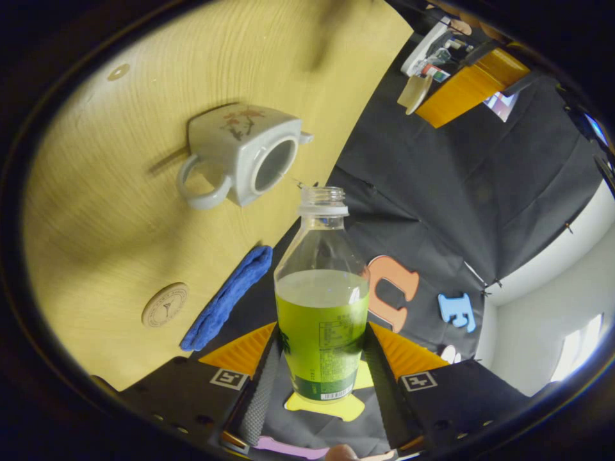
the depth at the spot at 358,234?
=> approx. 0.842 m
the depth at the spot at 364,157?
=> approx. 0.861 m
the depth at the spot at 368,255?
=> approx. 0.806 m
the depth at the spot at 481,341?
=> approx. 0.825 m
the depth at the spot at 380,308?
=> approx. 0.706 m
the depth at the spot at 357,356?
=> approx. 0.109 m
